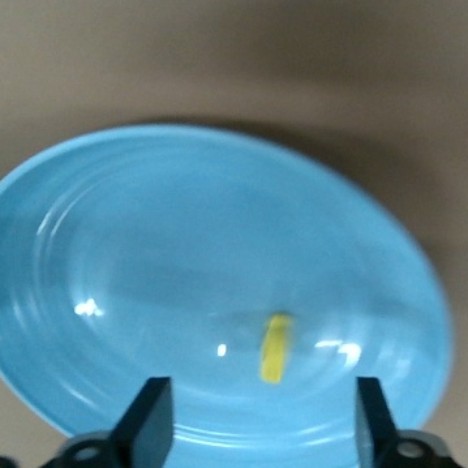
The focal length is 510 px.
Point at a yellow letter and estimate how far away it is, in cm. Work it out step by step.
Position in the image: (275, 348)
Edge pixels: (269, 382), (279, 313)
Apparent size = √((279 − 269)² + (382 − 313)²) = 70 px
Actual size ≈ 3.2 cm
Depth = focal length × actual size ÷ apparent size = 510 × 3.2 ÷ 70 = 23.3 cm
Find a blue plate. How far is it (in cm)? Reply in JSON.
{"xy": [162, 245], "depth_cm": 20.7}
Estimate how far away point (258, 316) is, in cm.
22.1
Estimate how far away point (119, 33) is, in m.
0.17
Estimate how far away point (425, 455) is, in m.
0.11
